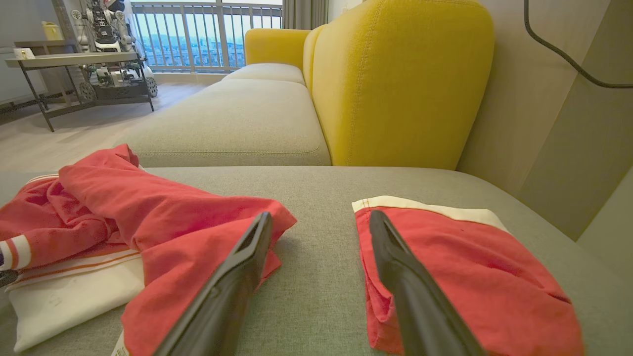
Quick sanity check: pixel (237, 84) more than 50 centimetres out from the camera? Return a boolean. true
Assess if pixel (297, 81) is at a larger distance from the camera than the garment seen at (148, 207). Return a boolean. true
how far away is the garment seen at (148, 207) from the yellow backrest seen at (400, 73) 48.4 centimetres
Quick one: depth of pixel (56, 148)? 138.2 centimetres
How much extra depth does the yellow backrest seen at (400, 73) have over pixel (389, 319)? 32.0 centimetres
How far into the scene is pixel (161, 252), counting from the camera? 15.3 centimetres
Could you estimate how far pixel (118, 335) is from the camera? 16.6 centimetres
